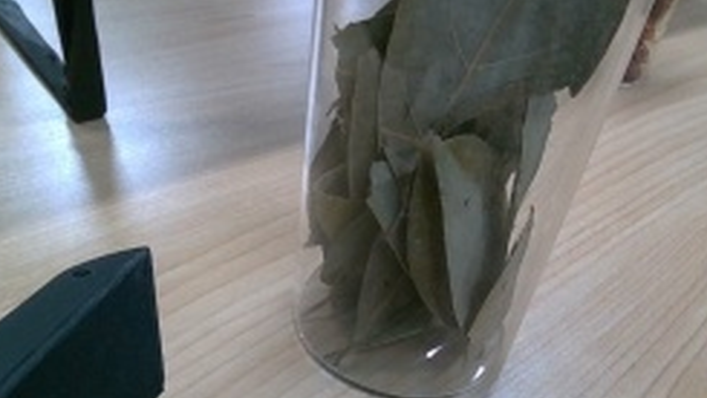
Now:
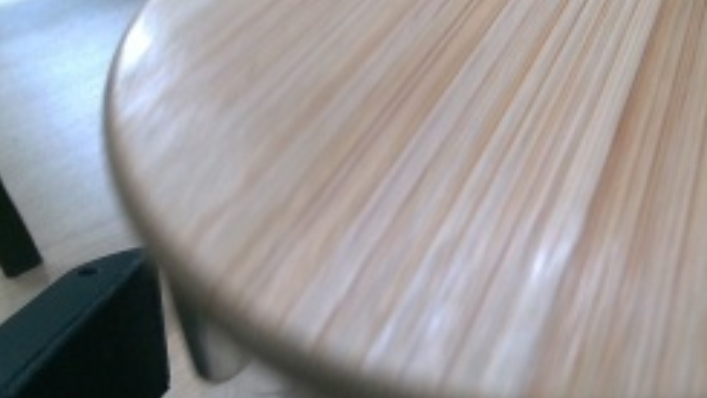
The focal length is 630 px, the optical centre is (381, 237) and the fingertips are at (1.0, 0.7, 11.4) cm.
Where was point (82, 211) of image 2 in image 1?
[145, 90]
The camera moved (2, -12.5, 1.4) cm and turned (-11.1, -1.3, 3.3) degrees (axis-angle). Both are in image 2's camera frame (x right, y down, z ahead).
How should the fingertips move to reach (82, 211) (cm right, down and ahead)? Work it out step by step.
Same point in image 1: (145, 90)
Lens distortion: small
With the camera's turn undone = (145, 90) rotated by (11.1, 1.3, -3.3) degrees = (134, -30)
Shift in y = -30 - 211 = -241 px
Pixels from centre = -30 - 237 = -267 px
Depth = (focal length * move down - pixels from centre * move ahead) / shift = (630 * (-12.5) - (-267) * 1.4) / (-241) = (-7875 - (-373.8)) / (-241) = -7501.2 / (-241) = 31.1 cm
Right of the camera = (x - centre x) * depth / focal length = (82 - 381) * 31.1 / 630 = -14.8 cm
Down from the camera = (y - centre y) * depth / focal length = (211 - 237) * 31.1 / 630 = -1.3 cm
Offset = (right, down, depth) - fingertips = (-14.8, -1.3, 31.1) - (1.0, 0.7, 11.4) = (-15.8, -2.0, 19.7) cm
Between the fingers? no
